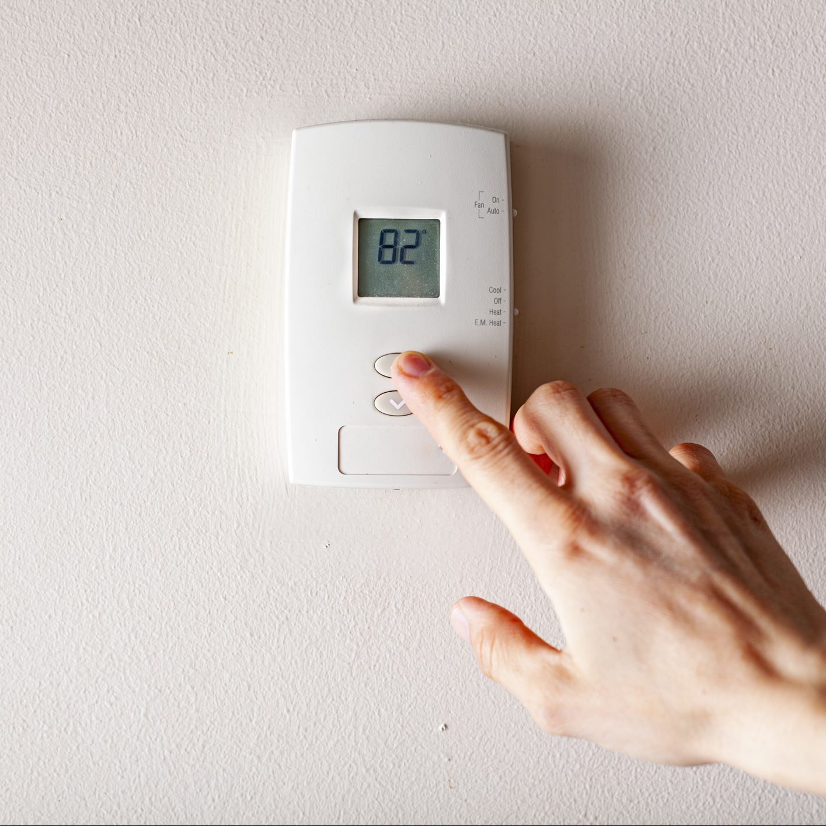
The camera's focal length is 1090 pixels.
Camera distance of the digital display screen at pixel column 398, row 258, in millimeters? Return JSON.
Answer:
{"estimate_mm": 356}
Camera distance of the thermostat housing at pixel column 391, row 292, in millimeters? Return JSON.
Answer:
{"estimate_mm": 357}
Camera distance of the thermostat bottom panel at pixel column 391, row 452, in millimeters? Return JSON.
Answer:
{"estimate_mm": 362}
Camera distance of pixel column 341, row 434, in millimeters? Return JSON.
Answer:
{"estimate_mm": 361}
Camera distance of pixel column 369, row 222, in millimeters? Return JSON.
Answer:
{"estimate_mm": 356}
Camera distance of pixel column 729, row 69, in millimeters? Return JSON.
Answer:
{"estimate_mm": 373}
